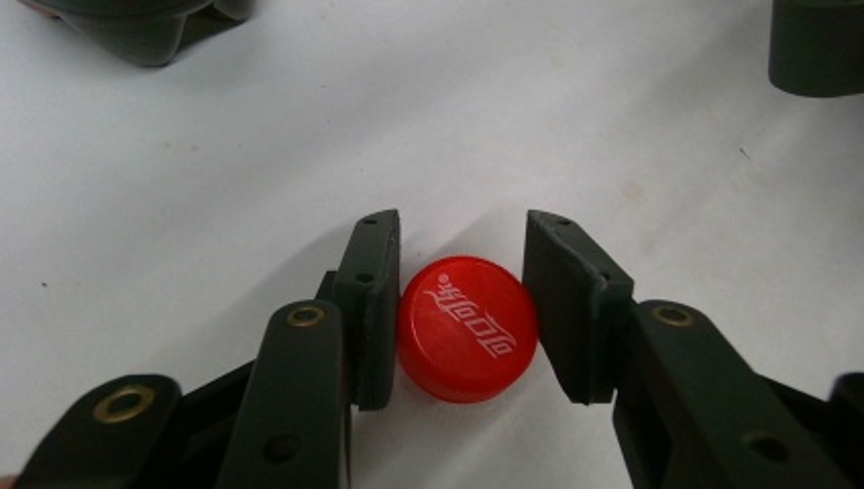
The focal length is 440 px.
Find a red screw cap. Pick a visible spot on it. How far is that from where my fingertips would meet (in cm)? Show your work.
Where the fingertips would meet: pixel (471, 252), depth ~ 11.2 cm
Red screw cap: pixel (467, 329), depth ~ 8.6 cm
Forward = object depth - fingertip depth = 8.6 - 11.2 = -2.6 cm
Right of the fingertips ~ -0.3 cm
Down from the fingertips ~ 1.4 cm
Total distance = sqrt(forward**2 + right**2 + down**2) = sqrt((-2.6)**2 + (-0.3)**2 + 1.4**2) = 3.0 cm
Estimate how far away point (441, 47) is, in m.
0.133
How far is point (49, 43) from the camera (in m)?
0.107
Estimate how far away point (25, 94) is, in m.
0.103
